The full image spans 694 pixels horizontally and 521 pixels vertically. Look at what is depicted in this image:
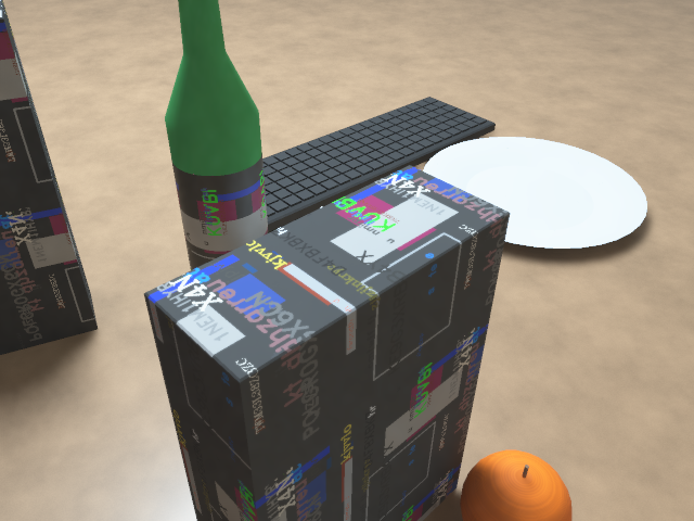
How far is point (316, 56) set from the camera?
1.178 meters

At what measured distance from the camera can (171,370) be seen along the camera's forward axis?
27.7 cm

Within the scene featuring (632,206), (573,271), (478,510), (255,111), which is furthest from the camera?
(632,206)

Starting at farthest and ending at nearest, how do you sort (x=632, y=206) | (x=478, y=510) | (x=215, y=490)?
(x=632, y=206), (x=478, y=510), (x=215, y=490)

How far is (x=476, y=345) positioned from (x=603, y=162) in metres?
0.553

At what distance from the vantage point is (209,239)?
548mm

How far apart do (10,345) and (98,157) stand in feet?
1.205

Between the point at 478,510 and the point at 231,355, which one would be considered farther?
the point at 478,510

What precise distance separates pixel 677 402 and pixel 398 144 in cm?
47.5

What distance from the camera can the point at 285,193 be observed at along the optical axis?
748 millimetres

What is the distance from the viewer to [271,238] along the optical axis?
0.963 feet

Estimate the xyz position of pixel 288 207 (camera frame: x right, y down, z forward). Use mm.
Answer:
(-67, -60, 728)

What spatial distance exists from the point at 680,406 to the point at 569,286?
162 mm

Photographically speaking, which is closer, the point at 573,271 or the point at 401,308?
the point at 401,308

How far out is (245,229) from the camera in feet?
1.805

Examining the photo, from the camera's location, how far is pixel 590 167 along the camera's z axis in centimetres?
81.6

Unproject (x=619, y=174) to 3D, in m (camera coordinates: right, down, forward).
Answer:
(0.342, -0.108, 0.794)

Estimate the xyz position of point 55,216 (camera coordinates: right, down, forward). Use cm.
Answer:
(-23.2, -3.5, 50.6)

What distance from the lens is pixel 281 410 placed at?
25.0cm

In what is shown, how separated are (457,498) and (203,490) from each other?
0.202 m

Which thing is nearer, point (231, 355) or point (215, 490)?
point (231, 355)

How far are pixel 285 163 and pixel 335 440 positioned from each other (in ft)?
1.842

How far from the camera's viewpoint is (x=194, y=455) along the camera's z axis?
0.308m
